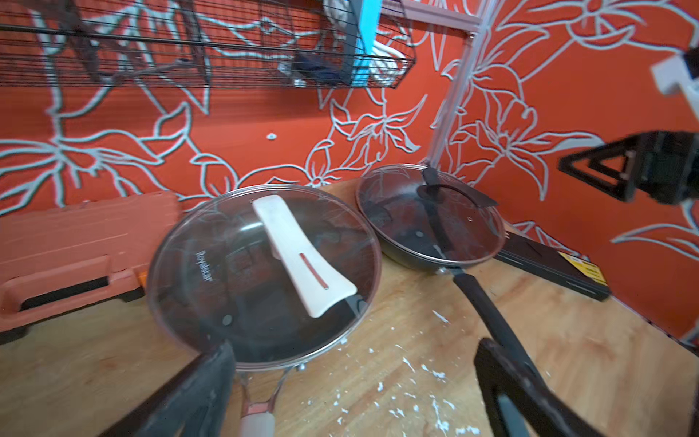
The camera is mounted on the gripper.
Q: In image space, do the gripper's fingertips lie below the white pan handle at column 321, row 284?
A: yes
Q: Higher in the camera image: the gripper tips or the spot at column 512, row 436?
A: the gripper tips
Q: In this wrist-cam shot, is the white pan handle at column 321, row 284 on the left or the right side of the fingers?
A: left
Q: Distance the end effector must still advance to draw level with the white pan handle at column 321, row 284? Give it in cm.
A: roughly 13.8 centimeters
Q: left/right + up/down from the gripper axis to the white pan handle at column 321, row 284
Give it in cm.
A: left 3.4 centimeters; down 9.5 centimeters
